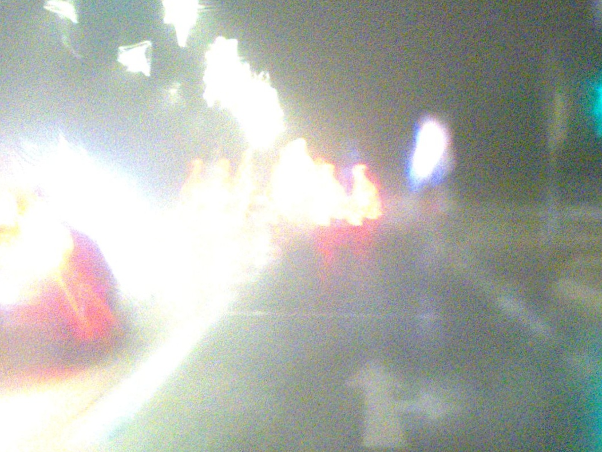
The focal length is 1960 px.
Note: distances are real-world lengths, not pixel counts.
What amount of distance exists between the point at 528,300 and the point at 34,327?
8685mm

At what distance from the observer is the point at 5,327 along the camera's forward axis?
15499 millimetres

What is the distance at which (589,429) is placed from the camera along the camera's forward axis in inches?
451

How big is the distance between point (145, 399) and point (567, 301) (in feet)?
37.4

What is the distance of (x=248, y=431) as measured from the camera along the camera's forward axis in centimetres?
1079

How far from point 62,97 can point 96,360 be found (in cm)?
631

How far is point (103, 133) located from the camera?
348 inches

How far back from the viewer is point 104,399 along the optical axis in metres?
12.5

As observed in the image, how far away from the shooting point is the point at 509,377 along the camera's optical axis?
14331 mm

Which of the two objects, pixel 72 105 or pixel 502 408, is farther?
pixel 502 408

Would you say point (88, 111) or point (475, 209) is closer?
point (88, 111)

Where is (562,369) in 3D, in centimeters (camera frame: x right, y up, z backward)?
(197, -108, -1473)

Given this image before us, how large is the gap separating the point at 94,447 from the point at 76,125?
219 centimetres

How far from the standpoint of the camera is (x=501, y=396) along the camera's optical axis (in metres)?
12.7

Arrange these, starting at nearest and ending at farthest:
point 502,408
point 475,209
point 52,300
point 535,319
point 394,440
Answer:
point 394,440, point 502,408, point 52,300, point 535,319, point 475,209

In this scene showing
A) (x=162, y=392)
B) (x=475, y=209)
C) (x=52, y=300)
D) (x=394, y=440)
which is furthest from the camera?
(x=475, y=209)

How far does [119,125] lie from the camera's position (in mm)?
9031

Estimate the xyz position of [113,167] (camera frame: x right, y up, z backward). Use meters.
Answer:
(-0.81, 0.25, -8.54)

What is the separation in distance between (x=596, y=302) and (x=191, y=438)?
13.0 metres

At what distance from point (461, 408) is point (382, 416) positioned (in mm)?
764

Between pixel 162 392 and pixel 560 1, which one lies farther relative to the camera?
pixel 560 1

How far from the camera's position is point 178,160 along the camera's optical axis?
895 centimetres

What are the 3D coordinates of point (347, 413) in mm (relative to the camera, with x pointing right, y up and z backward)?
(285, -1135, -11961)
